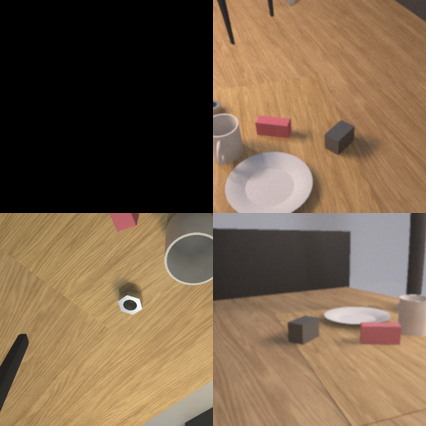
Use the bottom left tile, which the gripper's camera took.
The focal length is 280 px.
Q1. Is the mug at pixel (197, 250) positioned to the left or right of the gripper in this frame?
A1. Right

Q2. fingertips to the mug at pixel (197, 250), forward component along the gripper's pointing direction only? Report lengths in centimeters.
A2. 29.8 cm

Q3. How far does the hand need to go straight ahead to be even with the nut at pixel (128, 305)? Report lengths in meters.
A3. 0.302 m

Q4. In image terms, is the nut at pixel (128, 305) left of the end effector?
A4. Yes

